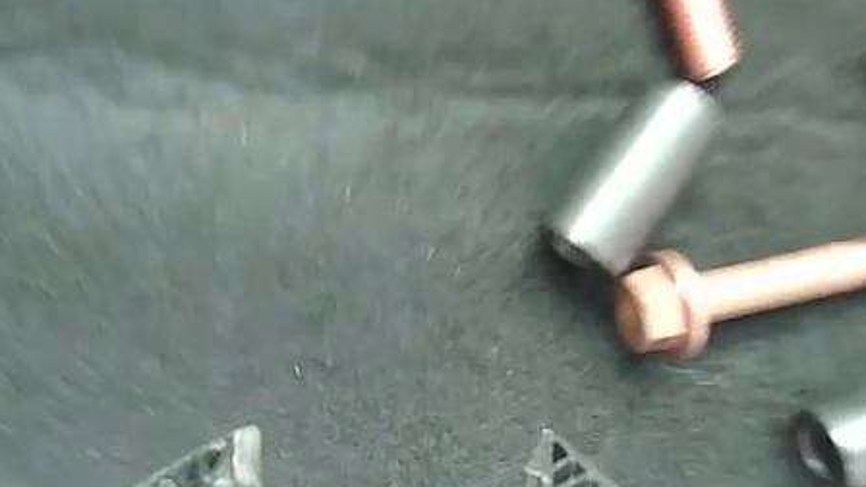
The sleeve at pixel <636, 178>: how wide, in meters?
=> 0.015 meters
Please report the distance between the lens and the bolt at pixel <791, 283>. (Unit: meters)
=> 0.154 meters
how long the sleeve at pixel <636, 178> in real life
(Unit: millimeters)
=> 35 millimeters
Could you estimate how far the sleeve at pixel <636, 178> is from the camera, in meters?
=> 0.147 meters
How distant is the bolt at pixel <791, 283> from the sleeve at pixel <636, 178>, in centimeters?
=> 3.5 centimeters
